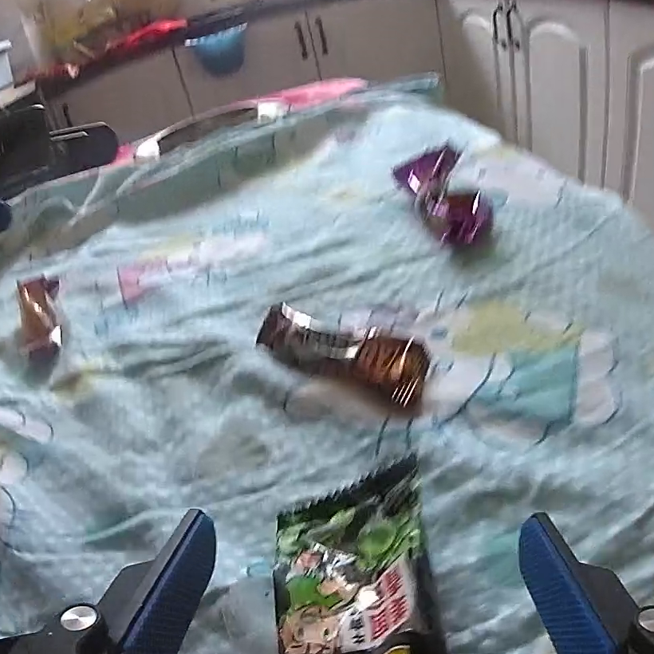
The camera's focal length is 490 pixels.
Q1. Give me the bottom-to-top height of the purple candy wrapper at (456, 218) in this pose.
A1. 3.4 cm

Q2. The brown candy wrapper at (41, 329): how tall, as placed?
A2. 2.5 cm

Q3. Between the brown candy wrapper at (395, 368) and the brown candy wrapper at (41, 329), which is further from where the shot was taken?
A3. The brown candy wrapper at (41, 329)

